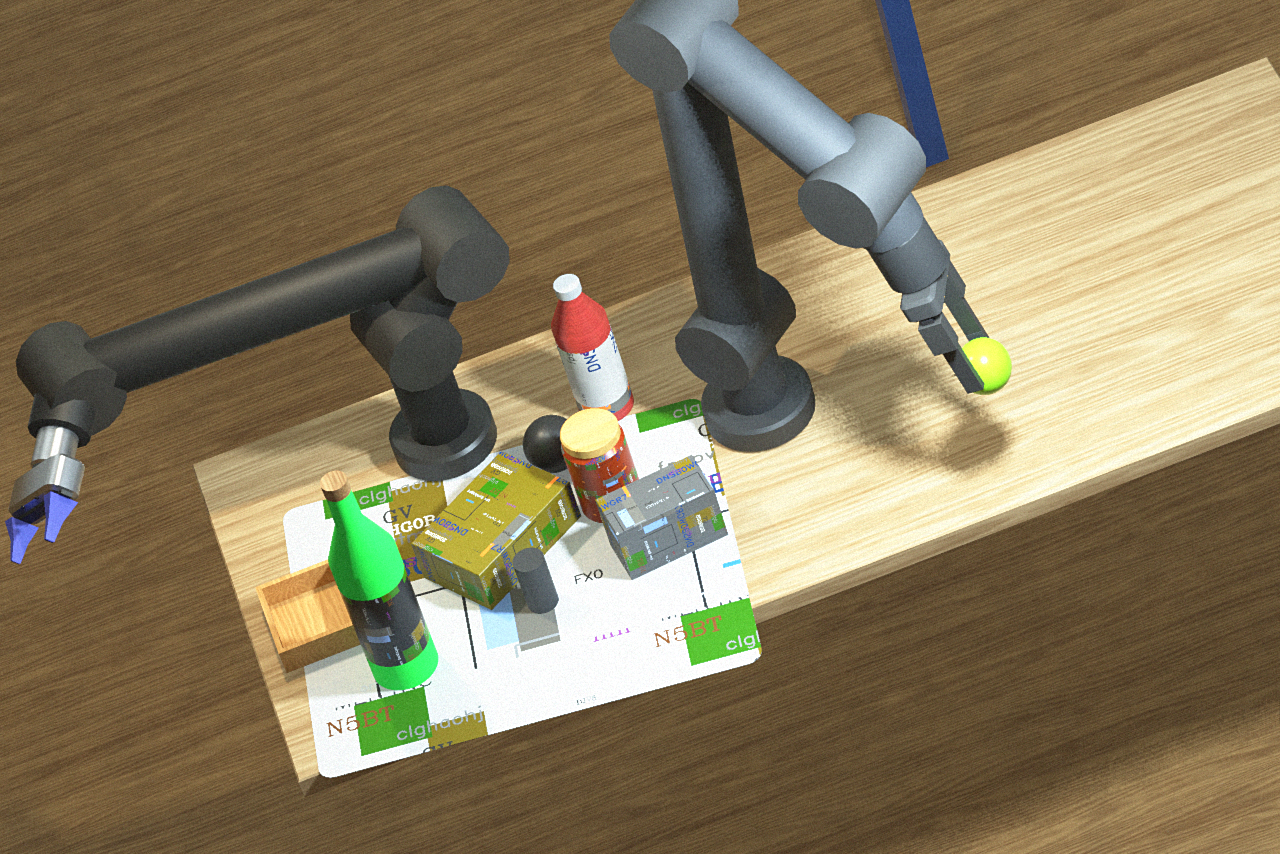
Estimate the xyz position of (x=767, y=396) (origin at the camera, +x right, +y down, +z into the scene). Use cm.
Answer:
(14.4, -3.4, 562.3)

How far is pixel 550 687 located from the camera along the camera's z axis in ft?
17.931

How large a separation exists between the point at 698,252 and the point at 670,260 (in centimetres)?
149.8

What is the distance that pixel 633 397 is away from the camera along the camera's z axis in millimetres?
5752

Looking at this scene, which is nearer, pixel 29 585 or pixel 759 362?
pixel 759 362

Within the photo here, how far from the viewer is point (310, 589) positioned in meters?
5.649

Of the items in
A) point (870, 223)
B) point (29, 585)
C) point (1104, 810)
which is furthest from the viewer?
point (29, 585)

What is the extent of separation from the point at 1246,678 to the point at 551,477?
3.480 feet

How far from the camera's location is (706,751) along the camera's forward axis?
6.304 meters

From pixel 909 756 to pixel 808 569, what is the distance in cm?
77.8

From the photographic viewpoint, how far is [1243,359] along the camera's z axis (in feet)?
18.286

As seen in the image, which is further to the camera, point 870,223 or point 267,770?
point 267,770

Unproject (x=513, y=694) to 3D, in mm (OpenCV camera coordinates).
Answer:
(-139, 294, 5471)

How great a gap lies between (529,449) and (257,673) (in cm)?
103.7

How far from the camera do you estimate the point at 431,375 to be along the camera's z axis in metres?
5.626

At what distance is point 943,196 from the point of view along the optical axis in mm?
5871

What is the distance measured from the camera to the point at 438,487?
5723mm
